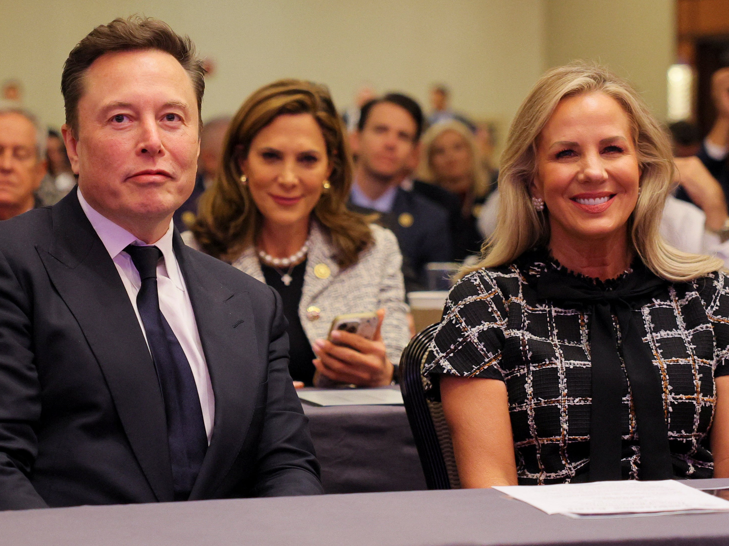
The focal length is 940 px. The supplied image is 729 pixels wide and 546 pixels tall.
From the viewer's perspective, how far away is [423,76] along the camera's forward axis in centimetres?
1240

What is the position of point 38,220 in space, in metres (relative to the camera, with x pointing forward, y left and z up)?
(1.65, 0.57, 0.09)

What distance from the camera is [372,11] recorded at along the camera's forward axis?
39.9 feet

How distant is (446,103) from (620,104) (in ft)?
34.4

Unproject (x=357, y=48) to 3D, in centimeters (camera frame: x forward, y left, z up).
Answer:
(1214, 9, 290)

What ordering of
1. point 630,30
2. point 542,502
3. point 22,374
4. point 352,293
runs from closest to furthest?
point 542,502, point 22,374, point 352,293, point 630,30

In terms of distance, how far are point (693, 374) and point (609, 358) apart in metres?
0.18

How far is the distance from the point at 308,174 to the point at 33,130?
1593mm

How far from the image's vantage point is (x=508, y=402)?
1941mm

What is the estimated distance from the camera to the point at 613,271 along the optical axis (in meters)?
2.10

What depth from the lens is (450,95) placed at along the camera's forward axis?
40.9 ft

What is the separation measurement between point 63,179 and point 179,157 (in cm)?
582

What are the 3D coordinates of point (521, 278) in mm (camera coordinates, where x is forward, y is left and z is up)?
(2044, -340, -11)

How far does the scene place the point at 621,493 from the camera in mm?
1277

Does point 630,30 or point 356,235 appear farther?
point 630,30

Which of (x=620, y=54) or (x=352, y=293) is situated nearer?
(x=352, y=293)

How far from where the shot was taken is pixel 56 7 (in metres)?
11.2

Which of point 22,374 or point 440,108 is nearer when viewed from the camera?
point 22,374

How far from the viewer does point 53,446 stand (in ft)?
4.92

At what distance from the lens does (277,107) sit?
317cm

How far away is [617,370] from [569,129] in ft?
1.72

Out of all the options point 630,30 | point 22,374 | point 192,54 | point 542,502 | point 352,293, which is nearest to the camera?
point 542,502

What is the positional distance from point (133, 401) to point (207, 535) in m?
0.53
